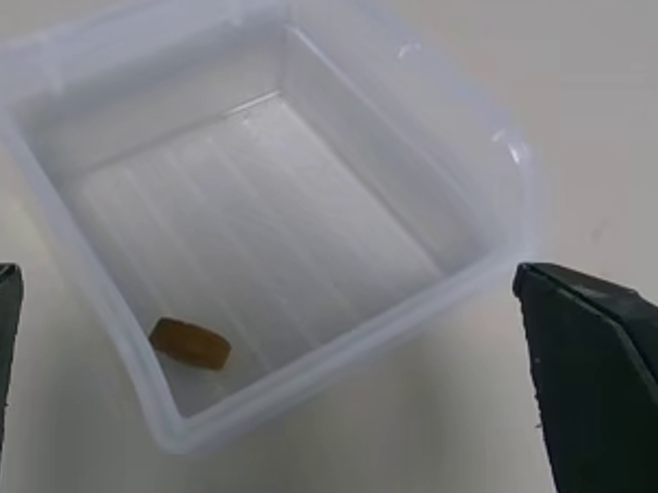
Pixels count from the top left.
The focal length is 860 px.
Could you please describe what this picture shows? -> A translucent plastic container with a small brown object in one corner sits on a pale surface, with dark gripper fingers visible at the left and right edges.
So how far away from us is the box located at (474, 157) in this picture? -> ~9.6 inches.
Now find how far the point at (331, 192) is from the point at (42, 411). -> ~3.8 inches.
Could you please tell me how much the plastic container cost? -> I'm afraid I can't tell its price from the photo.
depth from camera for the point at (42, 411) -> ~7.3 inches.
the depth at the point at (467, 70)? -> ~10.7 inches.
